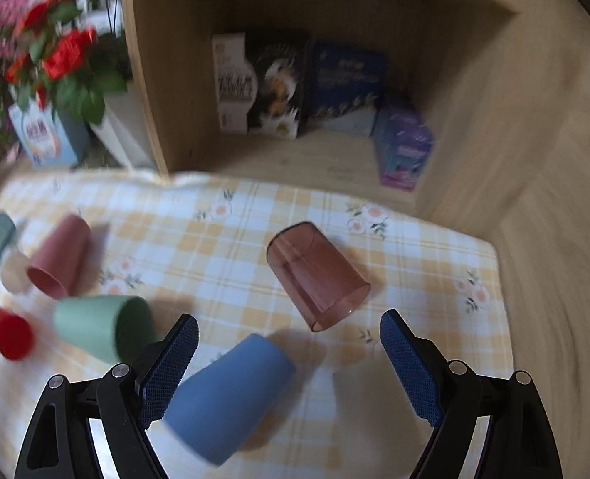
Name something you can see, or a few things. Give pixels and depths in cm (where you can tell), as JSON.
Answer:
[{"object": "blue cup", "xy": [229, 398], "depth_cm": 14.7}, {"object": "brown clear cup", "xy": [318, 276]}]

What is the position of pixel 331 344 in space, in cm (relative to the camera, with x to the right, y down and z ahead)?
(3.6, 10.3, 23.7)

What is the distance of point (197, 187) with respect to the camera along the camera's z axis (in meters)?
0.342

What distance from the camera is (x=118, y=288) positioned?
0.248 m

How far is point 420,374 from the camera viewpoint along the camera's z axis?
71 millimetres

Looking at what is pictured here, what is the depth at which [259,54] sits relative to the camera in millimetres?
369

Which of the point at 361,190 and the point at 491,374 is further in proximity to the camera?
the point at 361,190

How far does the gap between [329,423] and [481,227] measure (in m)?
0.353

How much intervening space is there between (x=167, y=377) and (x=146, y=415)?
2.0 centimetres

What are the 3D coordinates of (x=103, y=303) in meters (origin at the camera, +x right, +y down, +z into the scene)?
(-0.166, 0.054, 0.172)

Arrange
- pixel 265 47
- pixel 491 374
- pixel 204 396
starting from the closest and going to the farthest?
pixel 204 396 → pixel 491 374 → pixel 265 47

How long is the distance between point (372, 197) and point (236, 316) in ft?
0.946

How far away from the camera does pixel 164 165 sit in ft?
1.105

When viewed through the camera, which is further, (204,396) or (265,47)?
(265,47)

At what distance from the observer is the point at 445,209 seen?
327 mm

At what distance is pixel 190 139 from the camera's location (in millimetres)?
389

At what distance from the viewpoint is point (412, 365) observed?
0.078m

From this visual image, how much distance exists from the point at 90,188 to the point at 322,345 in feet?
1.503
